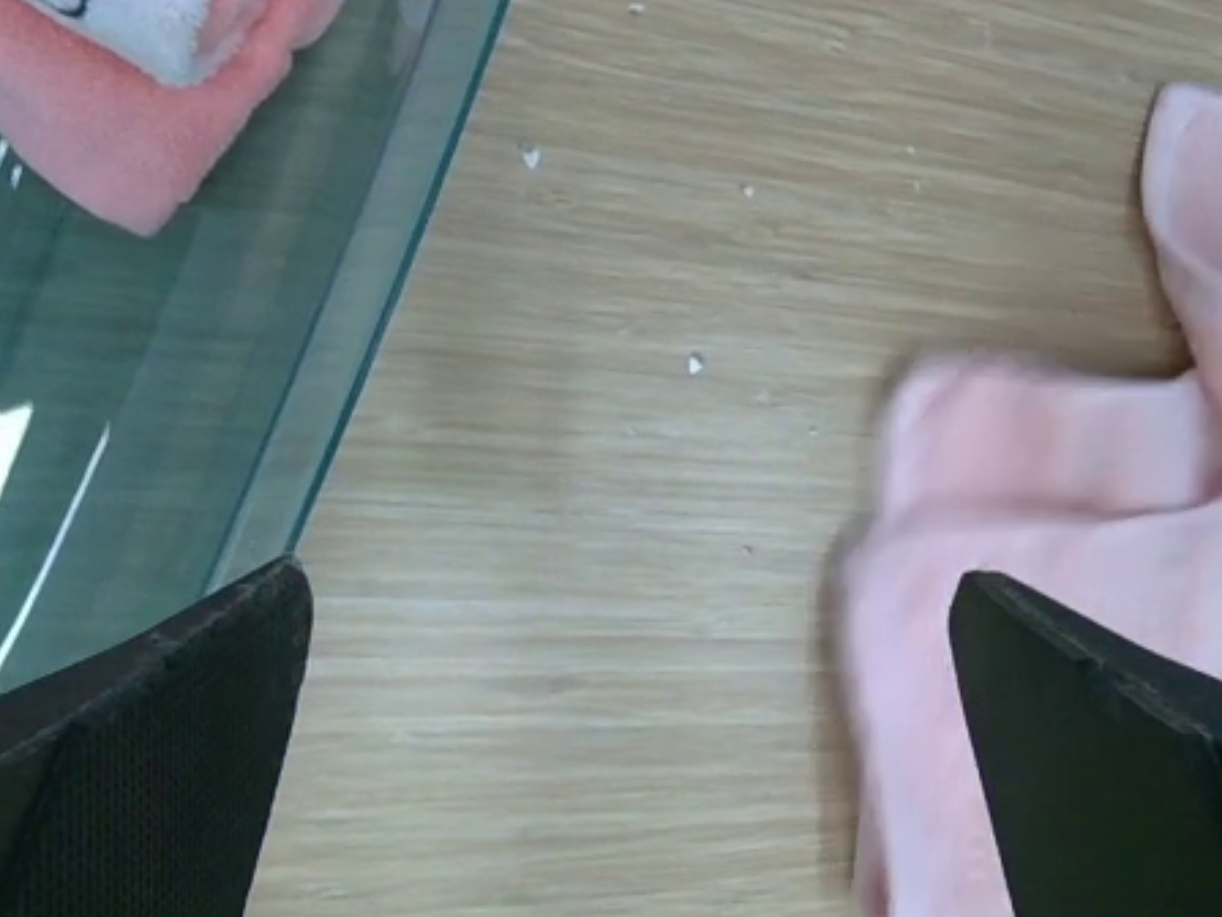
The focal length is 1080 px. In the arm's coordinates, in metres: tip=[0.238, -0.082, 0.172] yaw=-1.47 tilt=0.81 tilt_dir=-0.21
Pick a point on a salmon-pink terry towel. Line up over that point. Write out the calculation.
Salmon-pink terry towel: pixel (121, 140)
Going straight down, the gripper lands at: (469, 462)
Gap right in the picture ~ -0.082 m
Gap up in the picture ~ 0.080 m
Picture right, in the arm's axes = (cos(yaw), sin(yaw)) = (cos(-1.47), sin(-1.47)) = (0.101, -0.995)
Picture up, in the arm's axes = (-sin(yaw), cos(yaw)) = (0.995, 0.101)
Move = gap right * picture right + gap up * picture up = -0.082 * (0.101, -0.995) + 0.080 * (0.995, 0.101) = (0.071, 0.090) m
Target = tip + move = (0.238, -0.082) + (0.071, 0.090) = (0.309, 0.008) m
Distance to move = sqrt(0.071**2 + 0.090**2) = 0.115 m
Already lined up (within 0.02 m)? 0.115 >= 0.02, so no
